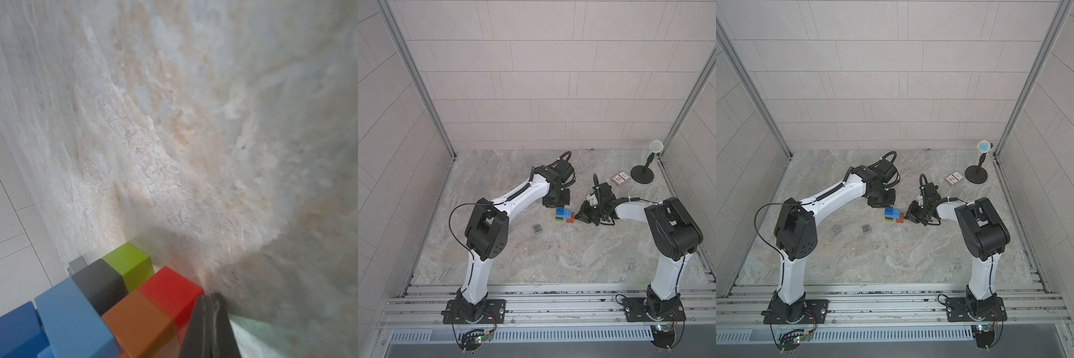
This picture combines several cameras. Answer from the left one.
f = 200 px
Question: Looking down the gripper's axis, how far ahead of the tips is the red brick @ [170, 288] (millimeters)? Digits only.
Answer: 8

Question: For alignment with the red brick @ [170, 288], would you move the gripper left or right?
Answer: left

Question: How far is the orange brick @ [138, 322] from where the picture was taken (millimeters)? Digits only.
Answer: 87

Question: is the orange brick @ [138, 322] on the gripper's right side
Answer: no

